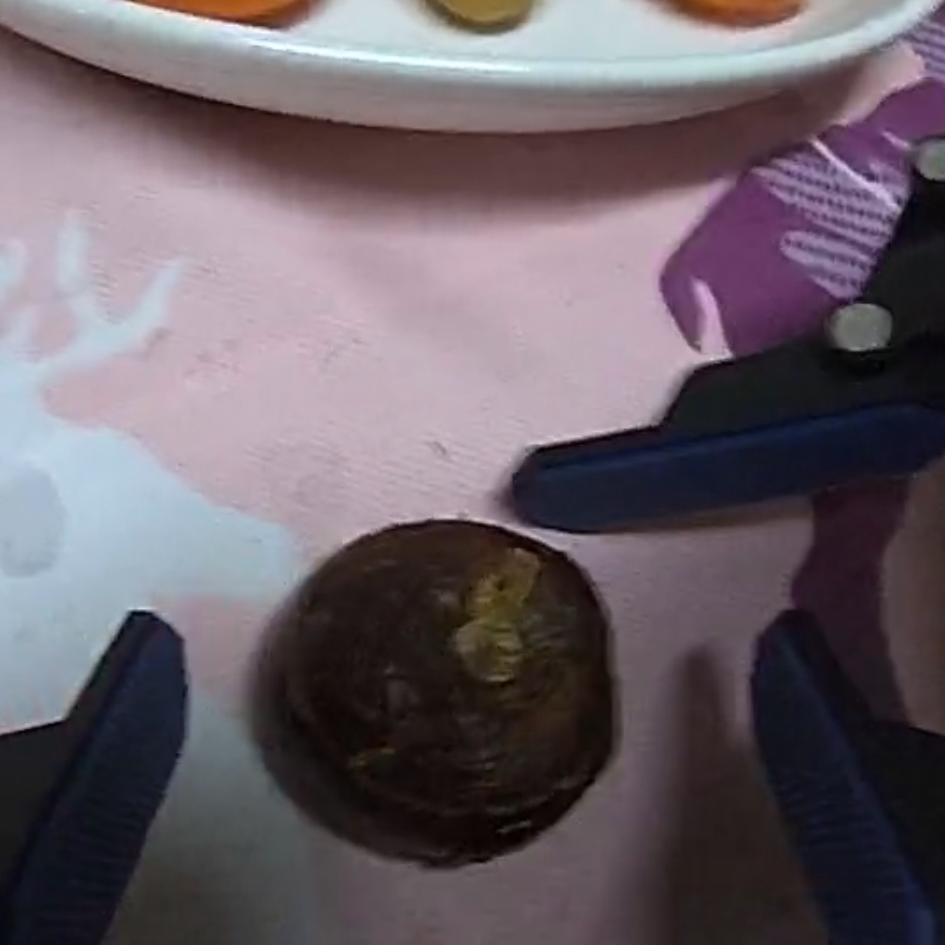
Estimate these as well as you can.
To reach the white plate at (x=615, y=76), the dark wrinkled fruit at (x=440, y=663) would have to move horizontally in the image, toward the right.
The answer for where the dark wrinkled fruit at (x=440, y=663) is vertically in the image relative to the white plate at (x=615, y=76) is down.
